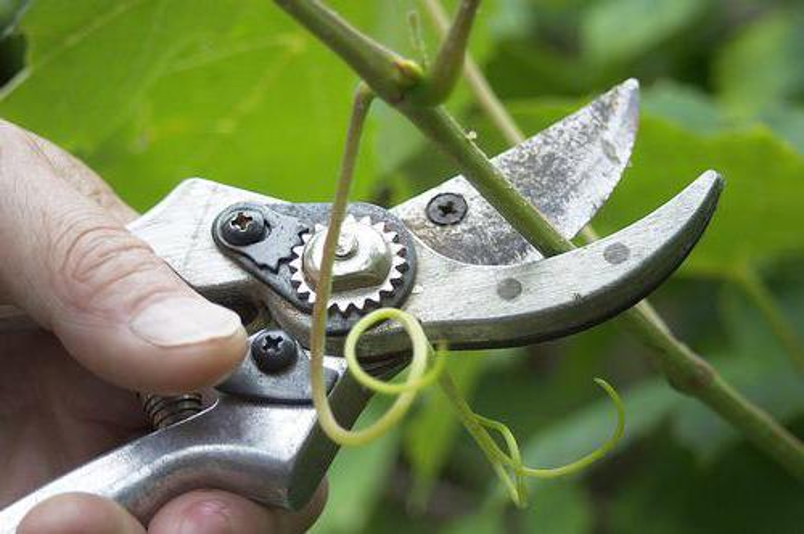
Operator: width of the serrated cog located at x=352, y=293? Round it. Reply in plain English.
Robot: In reality, the serrated cog located at x=352, y=293 is 0.02 metres wide.
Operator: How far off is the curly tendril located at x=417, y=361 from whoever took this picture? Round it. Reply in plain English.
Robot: The range from the camera to the curly tendril located at x=417, y=361 is 0.36 metres.
